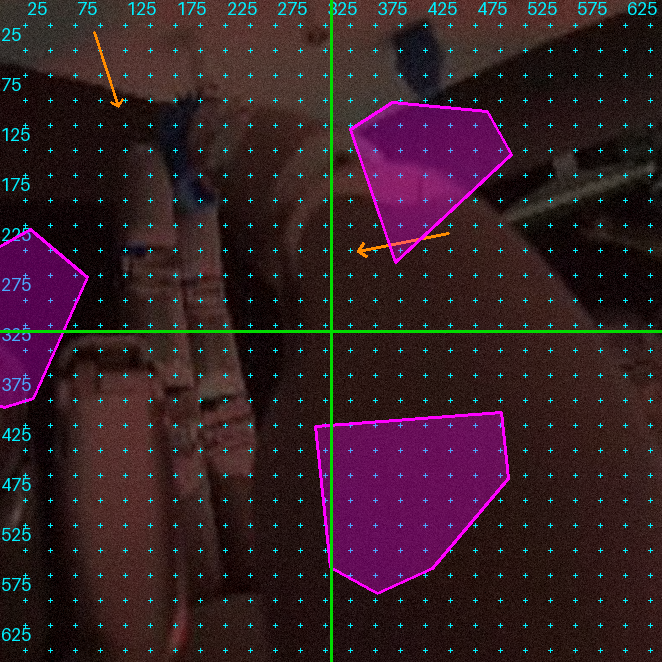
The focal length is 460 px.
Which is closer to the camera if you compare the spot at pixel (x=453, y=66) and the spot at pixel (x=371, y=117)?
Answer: the spot at pixel (x=453, y=66)
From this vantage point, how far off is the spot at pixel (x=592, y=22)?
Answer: approx. 208 millimetres
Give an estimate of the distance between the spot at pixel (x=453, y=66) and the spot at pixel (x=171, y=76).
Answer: approx. 155 millimetres
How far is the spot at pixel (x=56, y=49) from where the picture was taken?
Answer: approx. 122 millimetres
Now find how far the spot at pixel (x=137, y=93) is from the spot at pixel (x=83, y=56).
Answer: approx. 35 millimetres
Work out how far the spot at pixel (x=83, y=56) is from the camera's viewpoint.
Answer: approx. 131 millimetres
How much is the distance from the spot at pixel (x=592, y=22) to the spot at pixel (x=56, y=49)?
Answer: approx. 258 millimetres
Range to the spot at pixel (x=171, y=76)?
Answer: approx. 164 millimetres
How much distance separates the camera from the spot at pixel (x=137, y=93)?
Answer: approx. 166 millimetres
